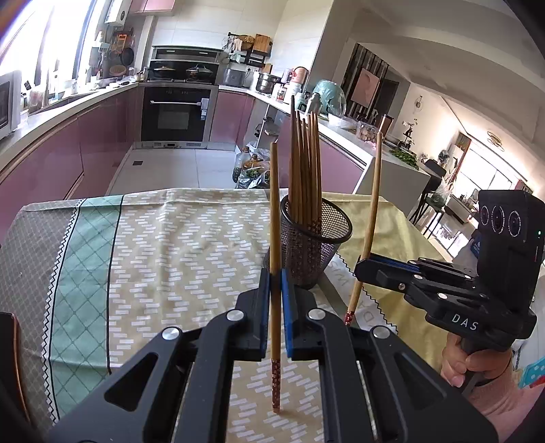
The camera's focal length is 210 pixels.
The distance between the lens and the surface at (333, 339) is 6 cm.
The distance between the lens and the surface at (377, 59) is 268 cm.
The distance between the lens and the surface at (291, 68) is 176 cm.
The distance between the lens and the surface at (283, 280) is 11 cm.
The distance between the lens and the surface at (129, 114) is 160 cm.
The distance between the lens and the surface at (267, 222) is 36 cm.
